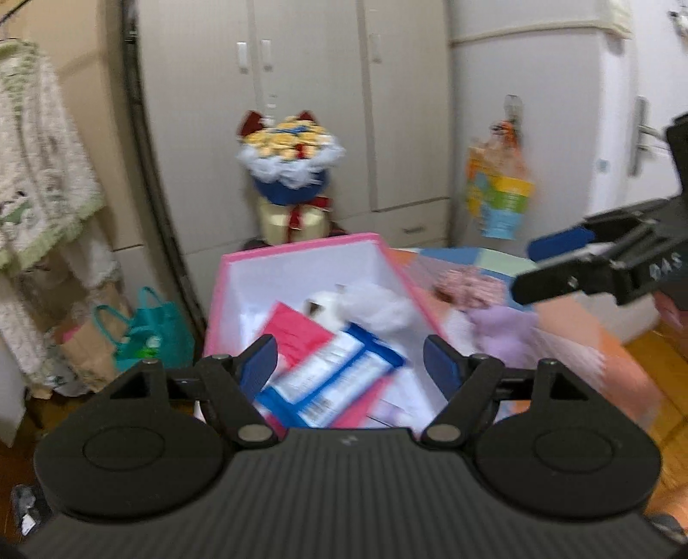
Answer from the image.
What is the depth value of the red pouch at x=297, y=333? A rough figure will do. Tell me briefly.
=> In this image, the depth of the red pouch at x=297, y=333 is roughly 36 cm.
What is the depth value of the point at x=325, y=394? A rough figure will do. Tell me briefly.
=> In this image, the depth of the point at x=325, y=394 is roughly 27 cm.
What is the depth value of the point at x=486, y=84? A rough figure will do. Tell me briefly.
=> In this image, the depth of the point at x=486, y=84 is roughly 88 cm.
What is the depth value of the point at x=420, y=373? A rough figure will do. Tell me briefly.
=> In this image, the depth of the point at x=420, y=373 is roughly 33 cm.
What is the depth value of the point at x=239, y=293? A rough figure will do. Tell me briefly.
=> In this image, the depth of the point at x=239, y=293 is roughly 43 cm.
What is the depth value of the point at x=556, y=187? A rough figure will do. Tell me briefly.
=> In this image, the depth of the point at x=556, y=187 is roughly 71 cm.
